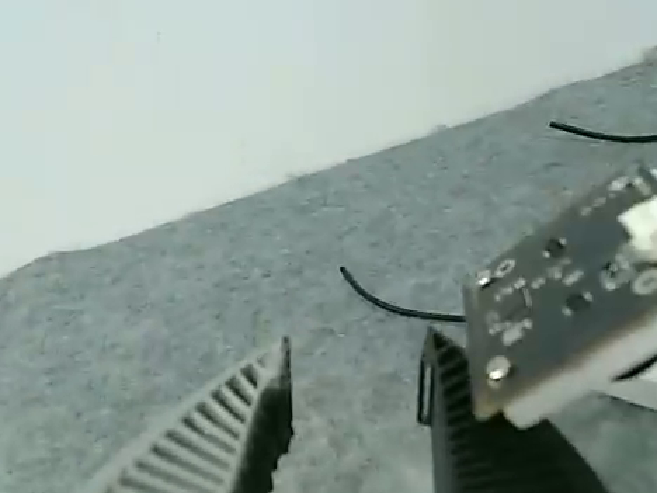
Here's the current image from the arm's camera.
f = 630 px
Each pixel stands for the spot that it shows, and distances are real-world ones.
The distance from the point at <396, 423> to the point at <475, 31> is 315 millimetres.
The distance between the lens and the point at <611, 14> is 495 millimetres.
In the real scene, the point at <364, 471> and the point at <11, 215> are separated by 313 millimetres, point to point.
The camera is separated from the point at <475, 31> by 470 millimetres.
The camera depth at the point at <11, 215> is 442 millimetres.
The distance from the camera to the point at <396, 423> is 280 millimetres.
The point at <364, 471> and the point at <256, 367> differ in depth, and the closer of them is the point at <256, 367>.
